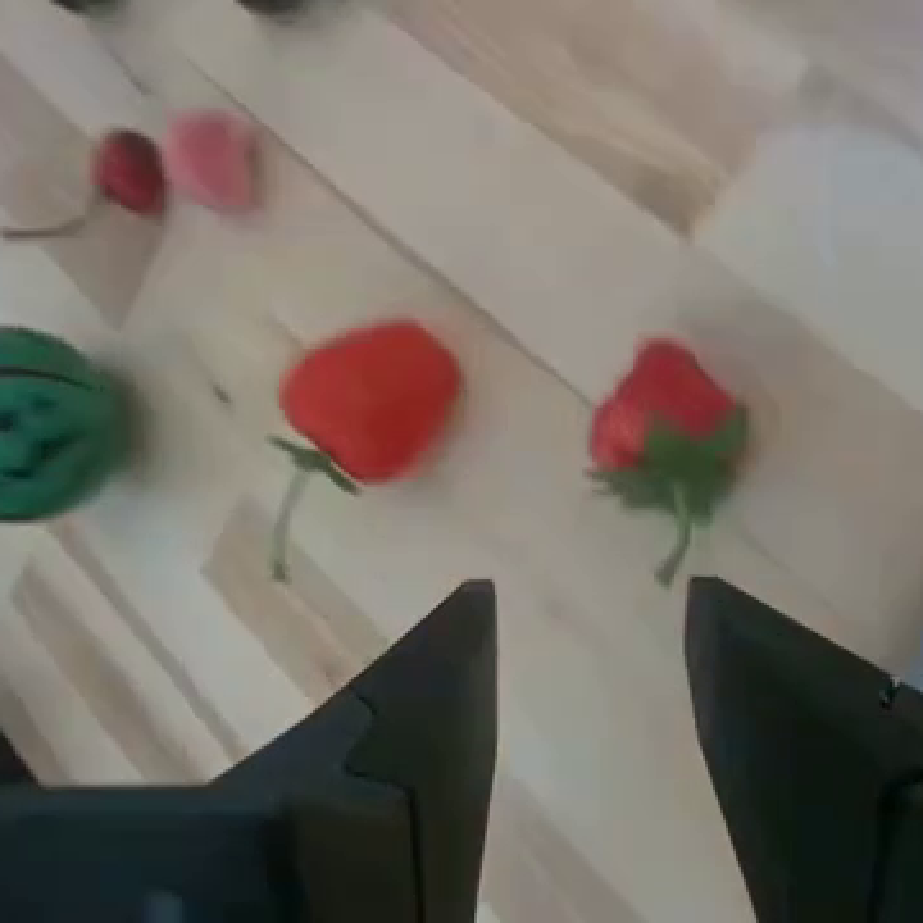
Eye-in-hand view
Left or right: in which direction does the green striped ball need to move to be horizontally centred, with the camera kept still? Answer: right
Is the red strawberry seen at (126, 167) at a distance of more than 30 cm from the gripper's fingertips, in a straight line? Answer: No.
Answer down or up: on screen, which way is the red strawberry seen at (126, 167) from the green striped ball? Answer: up
